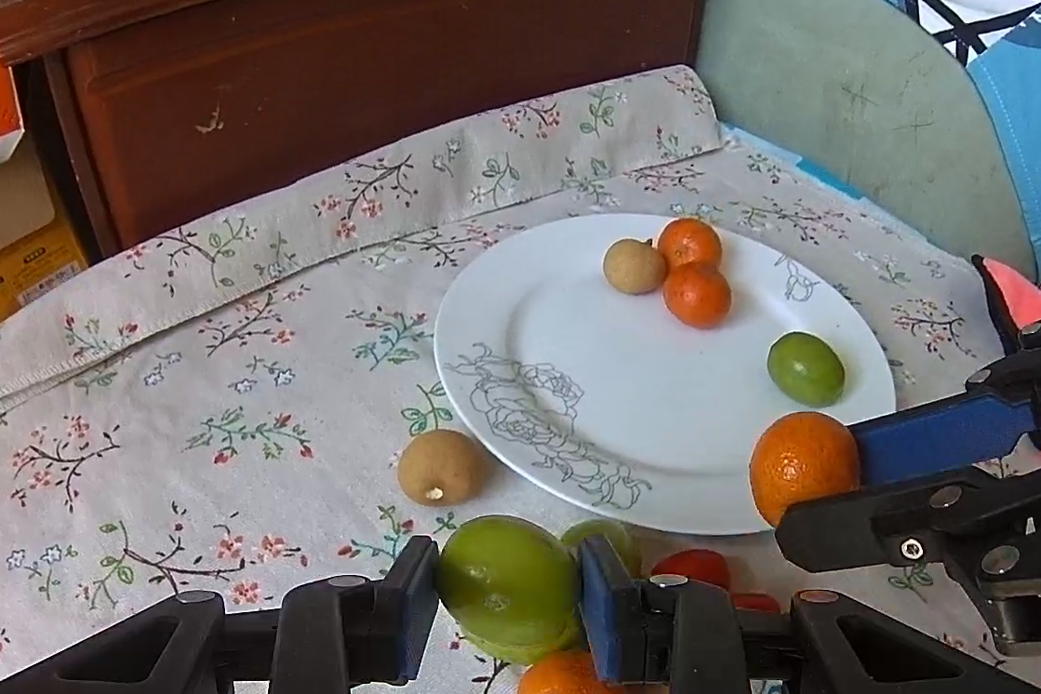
In the camera image, which way does the gripper travel when it goes straight from the green fruit near (x=804, y=365) over to the brown round fruit near (x=443, y=465): left or right?
left
If a scanner read the photo column by column starting from the left, which would it reach first: the brown round fruit near (x=443, y=465) or the green fruit near (x=804, y=365)?
the brown round fruit
